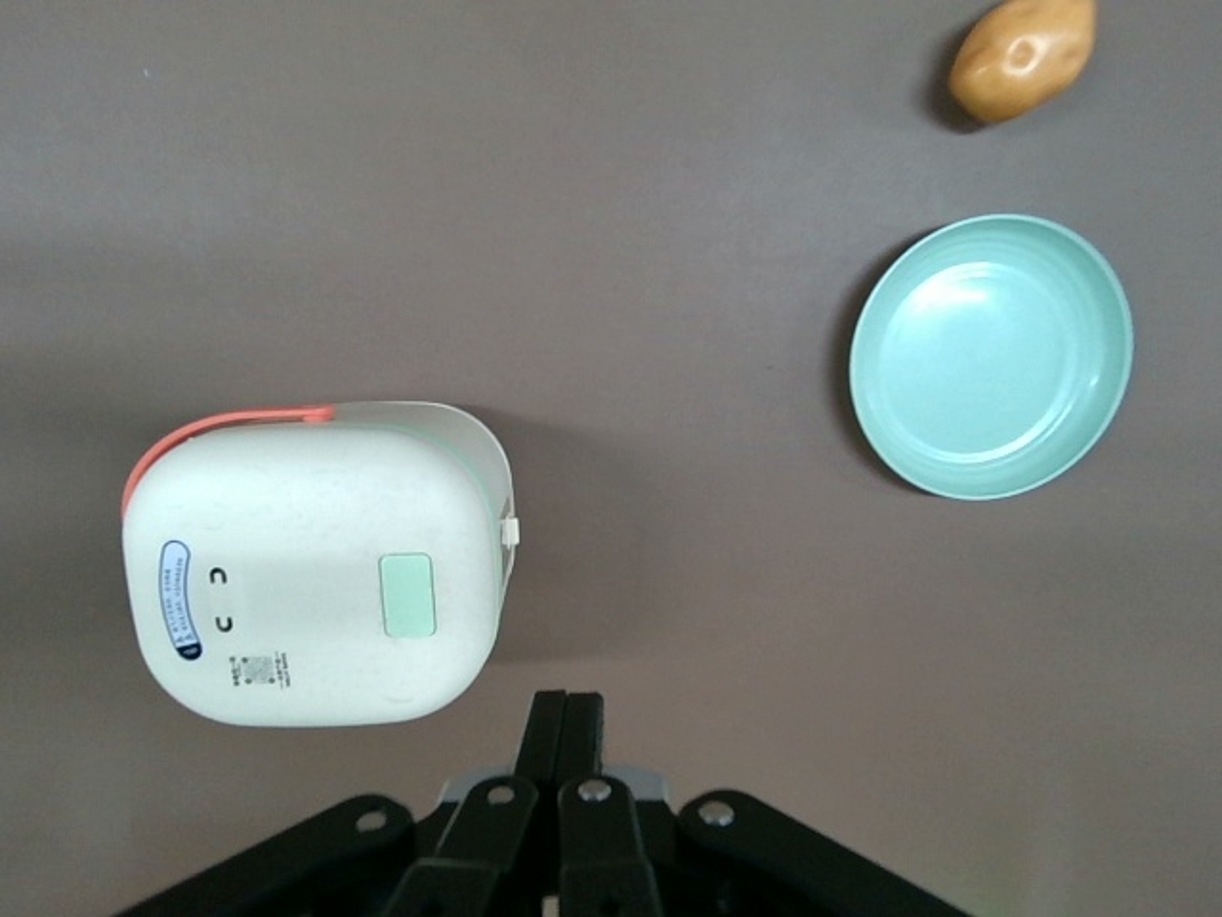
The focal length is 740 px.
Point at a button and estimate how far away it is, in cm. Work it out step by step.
Location: (405, 593)
Edges: (404, 555), (410, 639)
Apparent span = sqrt((410 - 404)^2 + (639 - 555)^2) = 84 px
Physical span ≈ 4.4 cm
Distance from the camera = focal length * physical span / apparent span = 740 * 4.4 / 84 = 38.8 cm
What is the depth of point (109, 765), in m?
0.575
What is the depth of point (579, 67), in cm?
48.8
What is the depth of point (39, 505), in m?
0.533
